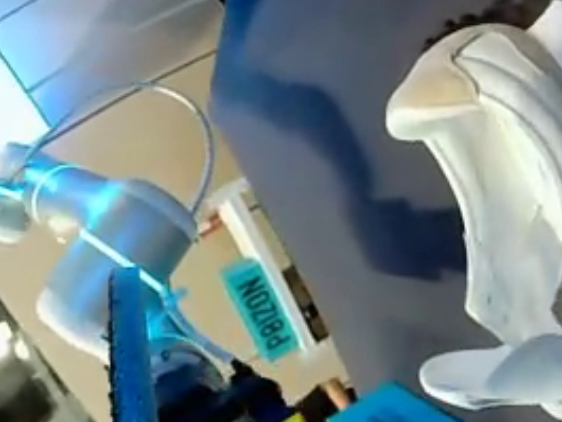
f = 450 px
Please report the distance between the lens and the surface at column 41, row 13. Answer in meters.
1.98
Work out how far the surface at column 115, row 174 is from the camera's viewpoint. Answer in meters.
2.05
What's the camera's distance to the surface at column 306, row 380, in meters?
2.44
